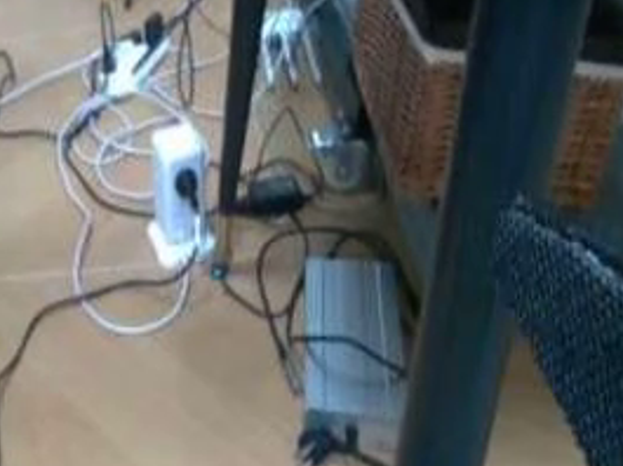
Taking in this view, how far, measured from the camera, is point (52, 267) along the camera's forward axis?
1234 mm

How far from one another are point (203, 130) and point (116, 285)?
41.7 cm

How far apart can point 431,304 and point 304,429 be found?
64.4 centimetres

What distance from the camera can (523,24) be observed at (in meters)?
0.353

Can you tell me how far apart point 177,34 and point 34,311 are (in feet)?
2.787

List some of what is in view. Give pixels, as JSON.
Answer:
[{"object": "black table leg", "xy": [480, 231]}]

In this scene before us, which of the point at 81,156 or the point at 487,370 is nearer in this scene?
the point at 487,370

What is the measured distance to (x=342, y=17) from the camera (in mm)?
1592

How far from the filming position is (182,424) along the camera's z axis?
1.037m

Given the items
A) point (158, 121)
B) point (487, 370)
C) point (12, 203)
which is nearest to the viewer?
point (487, 370)

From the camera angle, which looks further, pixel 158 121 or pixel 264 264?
pixel 158 121

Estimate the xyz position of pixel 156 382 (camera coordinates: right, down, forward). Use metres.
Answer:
(-0.223, 0.162, 1.085)

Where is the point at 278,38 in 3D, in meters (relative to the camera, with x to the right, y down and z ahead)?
(-0.080, -0.340, 1.803)

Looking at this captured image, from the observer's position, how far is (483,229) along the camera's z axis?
387 mm

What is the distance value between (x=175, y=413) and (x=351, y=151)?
0.525 metres

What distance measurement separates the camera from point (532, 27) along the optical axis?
0.353 m

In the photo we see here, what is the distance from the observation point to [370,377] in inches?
42.09

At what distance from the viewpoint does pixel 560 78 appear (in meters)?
0.366
